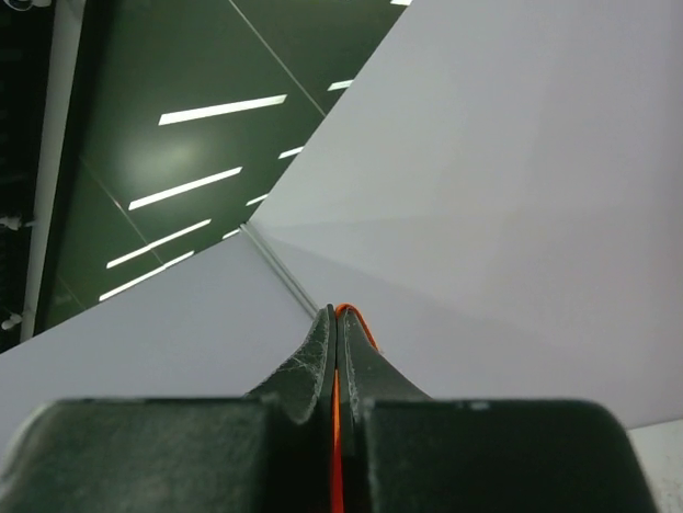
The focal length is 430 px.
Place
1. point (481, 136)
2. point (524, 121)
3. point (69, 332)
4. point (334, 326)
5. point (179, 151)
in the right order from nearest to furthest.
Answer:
point (334, 326) < point (524, 121) < point (481, 136) < point (69, 332) < point (179, 151)

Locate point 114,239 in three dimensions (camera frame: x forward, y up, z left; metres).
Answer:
(3.490, 0.139, 1.855)

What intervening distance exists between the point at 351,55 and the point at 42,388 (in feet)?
6.341

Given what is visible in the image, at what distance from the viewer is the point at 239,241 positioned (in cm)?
134.7

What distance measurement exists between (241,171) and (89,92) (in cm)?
132.1

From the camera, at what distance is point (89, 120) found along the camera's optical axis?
3.059 m

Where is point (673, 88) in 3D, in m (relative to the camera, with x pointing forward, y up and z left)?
(0.618, 0.245, -0.485)

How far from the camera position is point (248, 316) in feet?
3.911

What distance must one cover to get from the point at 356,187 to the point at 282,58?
156.3 cm

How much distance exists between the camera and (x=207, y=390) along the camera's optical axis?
39.72 inches

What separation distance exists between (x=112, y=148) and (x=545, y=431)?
11.642ft

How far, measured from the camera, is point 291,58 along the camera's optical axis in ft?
7.361

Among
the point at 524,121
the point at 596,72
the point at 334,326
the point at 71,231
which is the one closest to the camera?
the point at 334,326

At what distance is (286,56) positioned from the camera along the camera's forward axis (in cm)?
224.7

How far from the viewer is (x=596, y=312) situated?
815 mm

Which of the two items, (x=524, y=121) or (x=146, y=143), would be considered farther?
(x=146, y=143)

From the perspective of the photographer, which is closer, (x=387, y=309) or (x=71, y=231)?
(x=387, y=309)

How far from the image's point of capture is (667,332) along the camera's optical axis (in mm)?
759

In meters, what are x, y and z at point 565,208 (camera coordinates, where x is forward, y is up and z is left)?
(0.771, 0.086, -0.406)

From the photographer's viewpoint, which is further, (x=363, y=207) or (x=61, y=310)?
(x=61, y=310)

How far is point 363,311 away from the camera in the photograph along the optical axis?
3.841ft

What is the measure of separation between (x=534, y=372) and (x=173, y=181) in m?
2.638

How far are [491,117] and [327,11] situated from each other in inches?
63.42
